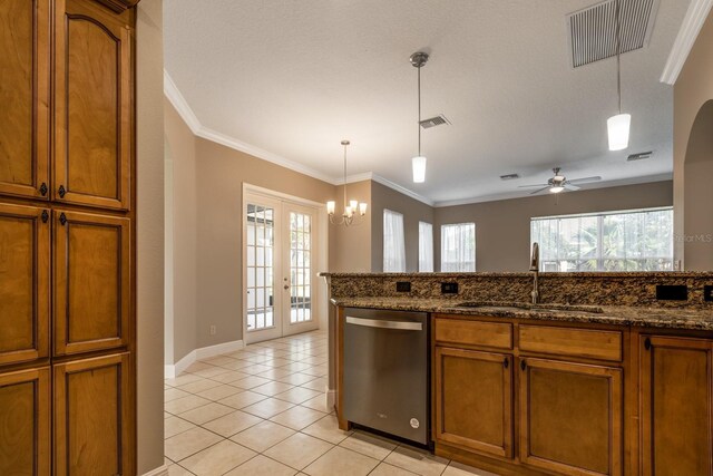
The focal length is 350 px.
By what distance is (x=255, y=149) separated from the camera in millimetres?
5066

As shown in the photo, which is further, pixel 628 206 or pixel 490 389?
pixel 628 206

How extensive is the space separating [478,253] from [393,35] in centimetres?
695

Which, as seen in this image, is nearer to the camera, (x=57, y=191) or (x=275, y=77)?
(x=57, y=191)

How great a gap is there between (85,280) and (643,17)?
3.70 meters

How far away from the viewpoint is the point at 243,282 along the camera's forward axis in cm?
485

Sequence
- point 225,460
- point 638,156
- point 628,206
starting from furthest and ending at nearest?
point 628,206
point 638,156
point 225,460

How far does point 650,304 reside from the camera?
1990 mm

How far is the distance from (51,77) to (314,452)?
2.39m

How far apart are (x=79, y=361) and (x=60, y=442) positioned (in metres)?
0.32

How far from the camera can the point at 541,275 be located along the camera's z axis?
2.23 meters

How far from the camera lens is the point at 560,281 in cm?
220

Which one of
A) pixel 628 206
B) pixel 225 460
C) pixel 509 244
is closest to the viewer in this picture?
pixel 225 460

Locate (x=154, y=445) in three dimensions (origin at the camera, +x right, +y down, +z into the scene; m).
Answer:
(-1.03, 1.06, 1.77)

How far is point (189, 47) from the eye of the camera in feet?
9.08

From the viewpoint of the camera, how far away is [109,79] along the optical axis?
1.64 m

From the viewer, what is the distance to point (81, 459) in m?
1.51

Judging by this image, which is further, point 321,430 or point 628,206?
point 628,206

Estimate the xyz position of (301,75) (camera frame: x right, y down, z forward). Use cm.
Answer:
(-50, -148, 315)

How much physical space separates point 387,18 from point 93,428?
291 cm

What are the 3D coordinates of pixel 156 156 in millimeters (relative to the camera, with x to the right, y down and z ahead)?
(-1058, -430, 1836)

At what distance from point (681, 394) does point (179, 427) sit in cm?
297

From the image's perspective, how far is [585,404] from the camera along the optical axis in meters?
1.68
